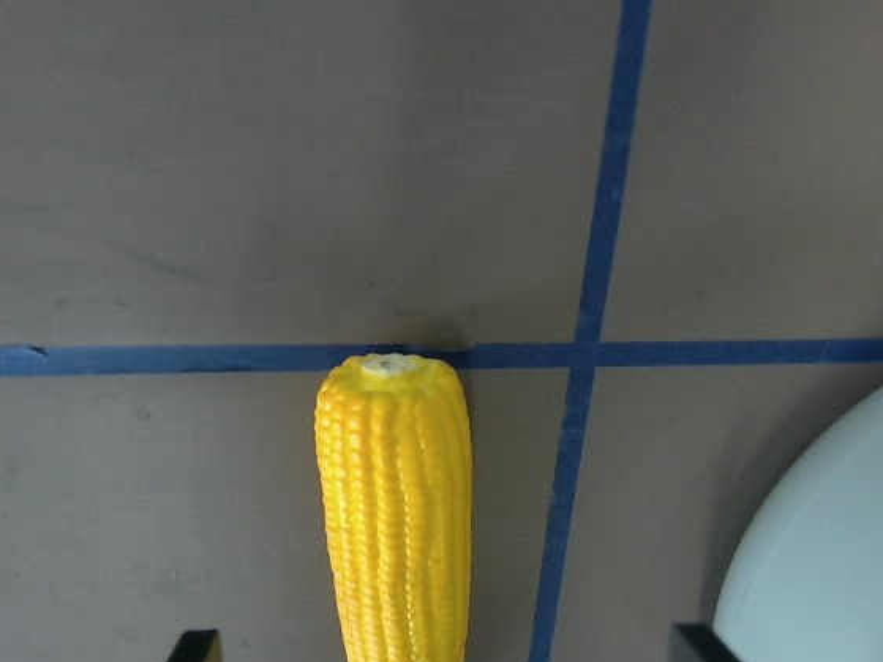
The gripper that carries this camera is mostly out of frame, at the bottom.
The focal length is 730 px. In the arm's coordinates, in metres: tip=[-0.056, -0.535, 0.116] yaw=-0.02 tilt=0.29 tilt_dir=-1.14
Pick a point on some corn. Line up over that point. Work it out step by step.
Corn: pixel (394, 443)
Spot straight below the gripper: (392, 487)
Error right in the picture ≈ 0.001 m
Error up in the picture ≈ 0.015 m
Picture right, in the arm's axes = (cos(yaw), sin(yaw)) = (cos(-0.02), sin(-0.02)) = (1.000, -0.020)
Picture up, in the arm's axes = (-sin(yaw), cos(yaw)) = (0.020, 1.000)
Move = error right × picture right + error up × picture up = 0.001 × (1.000, -0.020) + 0.015 × (0.020, 1.000) = (0.001, 0.015) m
Target = tip + move = (-0.056, -0.535) + (0.001, 0.015) = (-0.055, -0.520) m
Distance to move = √(0.001² + 0.015²) = 0.015 m
Lined up to begin with (within 0.02 m)? 0.015 < 0.02, so yes
